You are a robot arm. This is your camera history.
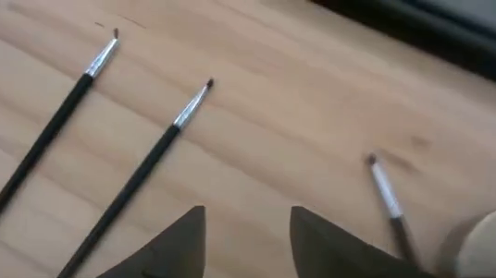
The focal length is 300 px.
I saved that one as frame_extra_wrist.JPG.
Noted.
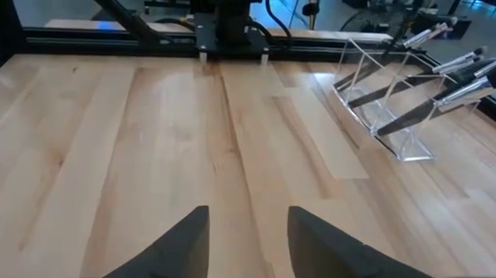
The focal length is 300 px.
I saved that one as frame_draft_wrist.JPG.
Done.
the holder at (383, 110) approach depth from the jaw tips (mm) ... 287
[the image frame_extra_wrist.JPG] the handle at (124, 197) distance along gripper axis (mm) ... 43
